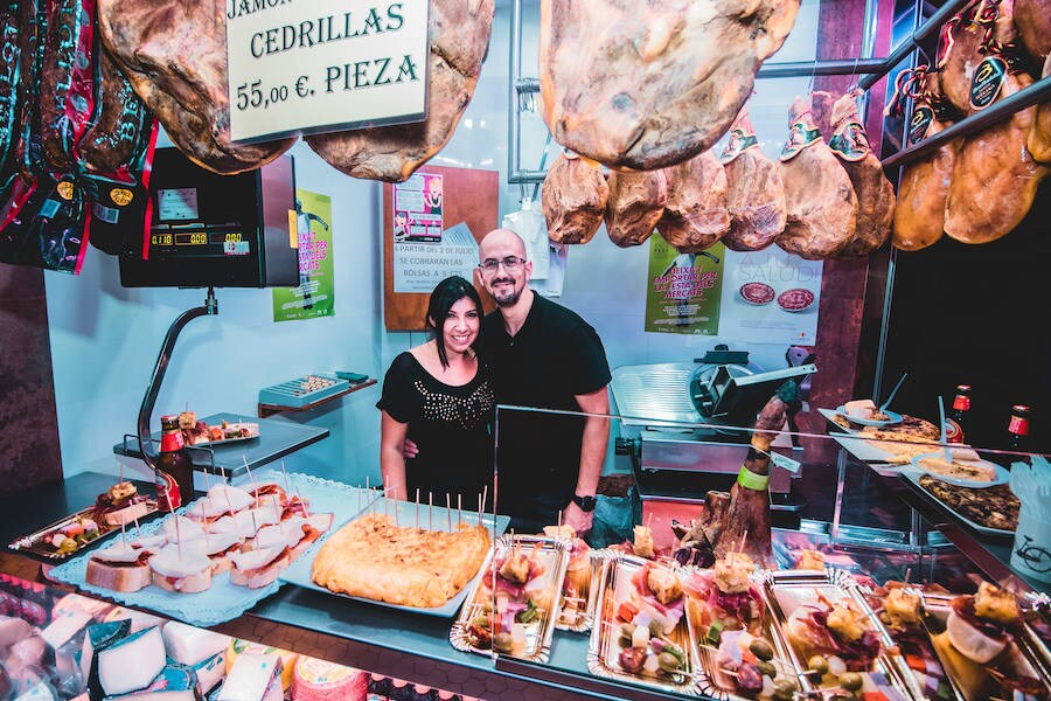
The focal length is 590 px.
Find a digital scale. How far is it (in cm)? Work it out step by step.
Location: (218, 228)
Opposite edges: (120, 258), (296, 221)
Apparent size = sqrt((296 - 120)^2 + (258 - 221)^2) = 180 px
True size: about 36.0 cm
Distance from the camera = focal length * true size / apparent size = 590 * 36.0 / 180 = 118.0 cm
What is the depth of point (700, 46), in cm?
57.8
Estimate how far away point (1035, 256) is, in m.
1.346
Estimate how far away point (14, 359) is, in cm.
123.5
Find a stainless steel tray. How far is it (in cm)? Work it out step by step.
Location: (50, 528)
Opposite edges: (12, 549), (157, 509)
Apparent size = sqrt((157 - 12)^2 + (549 - 509)^2) = 150 px
True size: about 24.6 cm
Distance from the camera = focal length * true size / apparent size = 590 * 24.6 / 150 = 96.8 cm
